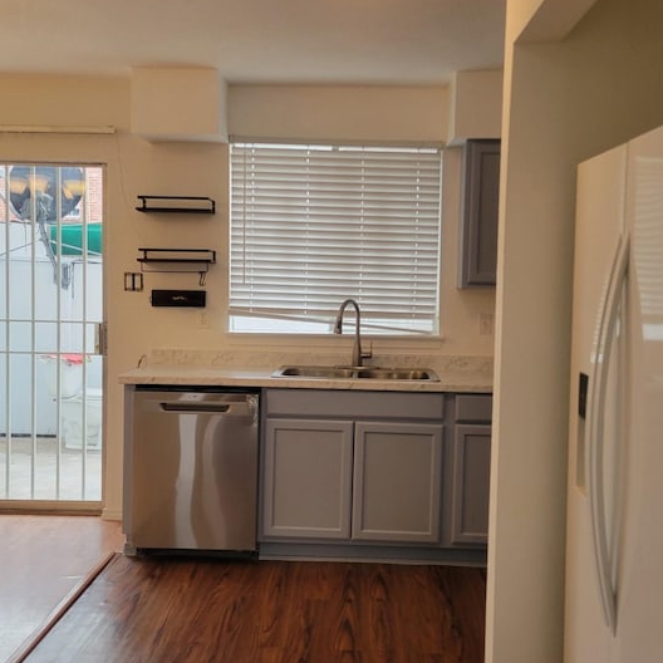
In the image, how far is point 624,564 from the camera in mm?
1543

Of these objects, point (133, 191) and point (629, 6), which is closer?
point (629, 6)

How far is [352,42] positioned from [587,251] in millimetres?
1903

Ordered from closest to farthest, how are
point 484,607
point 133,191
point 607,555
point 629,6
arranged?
point 607,555 → point 629,6 → point 484,607 → point 133,191

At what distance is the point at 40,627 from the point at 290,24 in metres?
2.66

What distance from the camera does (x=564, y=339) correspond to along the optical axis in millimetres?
2111

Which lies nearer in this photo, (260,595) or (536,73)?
(536,73)

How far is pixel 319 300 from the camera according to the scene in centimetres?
417

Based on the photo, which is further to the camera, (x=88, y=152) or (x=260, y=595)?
(x=88, y=152)

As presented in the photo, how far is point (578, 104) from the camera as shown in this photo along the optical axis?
6.79 feet

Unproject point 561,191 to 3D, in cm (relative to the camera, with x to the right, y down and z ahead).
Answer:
(67, -40, 210)

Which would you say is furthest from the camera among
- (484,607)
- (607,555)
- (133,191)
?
(133,191)

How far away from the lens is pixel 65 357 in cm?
432

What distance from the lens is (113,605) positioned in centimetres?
308

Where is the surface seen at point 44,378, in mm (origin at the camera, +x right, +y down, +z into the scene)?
(-1689, 278, 4339)

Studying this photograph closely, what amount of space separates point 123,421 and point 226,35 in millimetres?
1958

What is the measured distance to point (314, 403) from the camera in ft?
11.7

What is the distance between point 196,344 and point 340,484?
122cm

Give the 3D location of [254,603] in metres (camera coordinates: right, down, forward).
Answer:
(-0.33, 1.17, 3.12)

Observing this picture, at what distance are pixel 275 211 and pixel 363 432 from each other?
1.40 metres

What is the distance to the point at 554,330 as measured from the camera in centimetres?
211

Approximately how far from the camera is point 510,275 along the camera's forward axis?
211cm

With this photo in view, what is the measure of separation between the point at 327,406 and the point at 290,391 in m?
0.19
